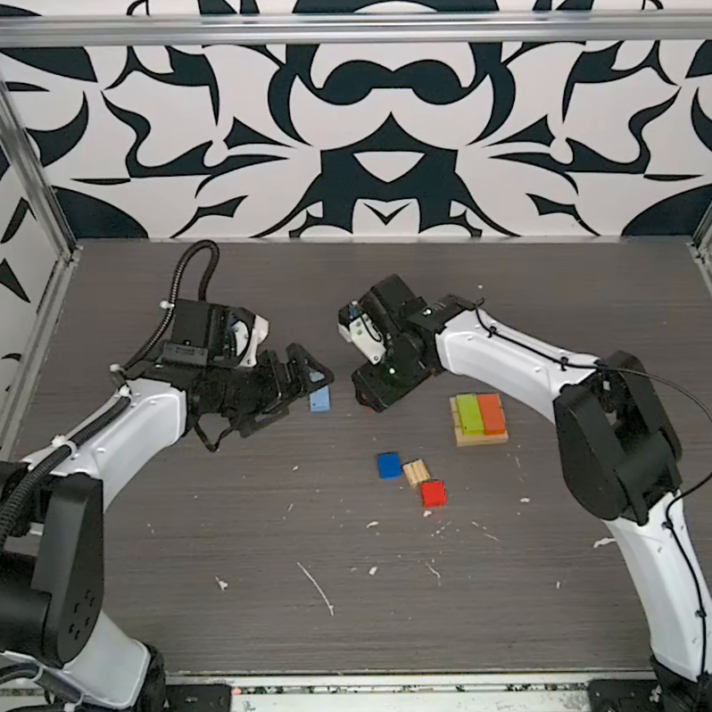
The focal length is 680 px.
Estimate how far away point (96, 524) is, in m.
0.487
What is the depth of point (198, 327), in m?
0.731
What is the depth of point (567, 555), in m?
0.874
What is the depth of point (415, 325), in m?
0.752
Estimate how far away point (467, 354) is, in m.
0.710
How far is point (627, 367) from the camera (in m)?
0.603
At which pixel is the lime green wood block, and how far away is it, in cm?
(467, 404), 99.2 cm
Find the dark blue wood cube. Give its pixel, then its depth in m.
(390, 466), 0.943 m
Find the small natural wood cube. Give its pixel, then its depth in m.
(417, 471), 0.935 m
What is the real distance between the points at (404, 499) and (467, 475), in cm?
9.5
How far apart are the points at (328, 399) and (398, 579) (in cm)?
27.6
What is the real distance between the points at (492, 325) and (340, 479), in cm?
36.1
